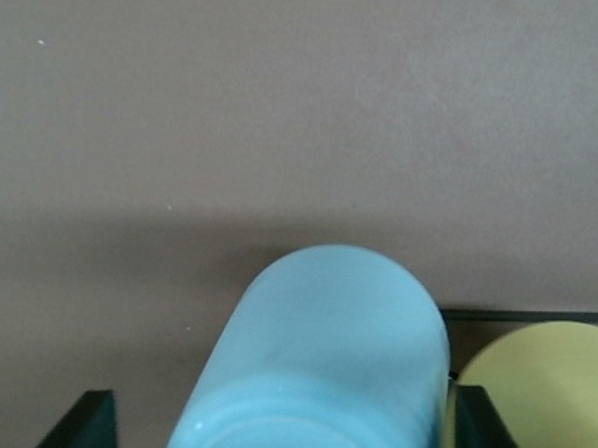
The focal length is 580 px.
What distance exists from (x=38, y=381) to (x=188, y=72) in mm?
168

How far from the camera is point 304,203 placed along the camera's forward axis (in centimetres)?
27.7

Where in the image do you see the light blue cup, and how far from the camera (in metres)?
(313, 399), 0.135 metres

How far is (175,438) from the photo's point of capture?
0.474ft

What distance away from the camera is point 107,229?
0.939 ft

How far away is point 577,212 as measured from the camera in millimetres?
267

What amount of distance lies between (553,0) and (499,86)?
0.153 feet

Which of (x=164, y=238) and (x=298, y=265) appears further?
(x=164, y=238)

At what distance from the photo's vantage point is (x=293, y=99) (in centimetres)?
27.2

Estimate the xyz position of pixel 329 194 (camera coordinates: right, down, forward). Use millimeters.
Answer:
(15, -14, 275)

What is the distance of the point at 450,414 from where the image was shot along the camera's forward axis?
18.9cm

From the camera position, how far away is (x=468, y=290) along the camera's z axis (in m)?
0.275

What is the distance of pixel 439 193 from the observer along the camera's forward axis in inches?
10.69

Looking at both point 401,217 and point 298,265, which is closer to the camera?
point 298,265

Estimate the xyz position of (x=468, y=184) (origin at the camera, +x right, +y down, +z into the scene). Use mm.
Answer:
(79, -19, 270)

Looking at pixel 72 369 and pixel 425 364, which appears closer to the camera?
pixel 425 364

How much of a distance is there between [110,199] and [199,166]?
0.046 meters

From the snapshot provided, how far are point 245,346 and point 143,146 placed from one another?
153 millimetres
